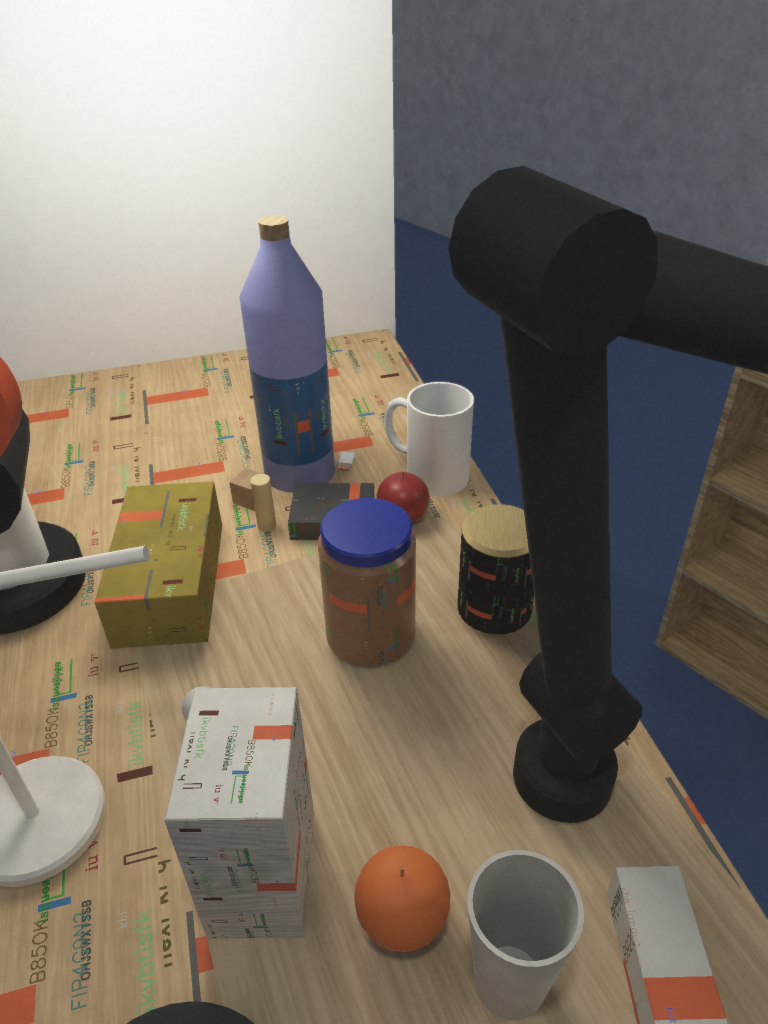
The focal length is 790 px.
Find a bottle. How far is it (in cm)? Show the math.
Pixel: (287, 361)
Opposite edges: (269, 216), (306, 482)
Span in pixels = √((306 − 269)² + (482 − 216)²) = 269 px
Real span ≈ 30.2 cm
Distance = focal length × real span ÷ span in pixels = 790 × 30.2 ÷ 269 = 88.7 cm
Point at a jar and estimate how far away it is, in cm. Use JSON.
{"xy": [368, 580], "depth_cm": 66.8}
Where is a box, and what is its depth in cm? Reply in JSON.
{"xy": [244, 812], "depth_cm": 46.1}
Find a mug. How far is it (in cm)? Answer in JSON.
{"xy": [436, 435], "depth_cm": 89.2}
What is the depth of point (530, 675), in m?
0.582
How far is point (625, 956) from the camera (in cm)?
53.3
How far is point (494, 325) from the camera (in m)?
3.391
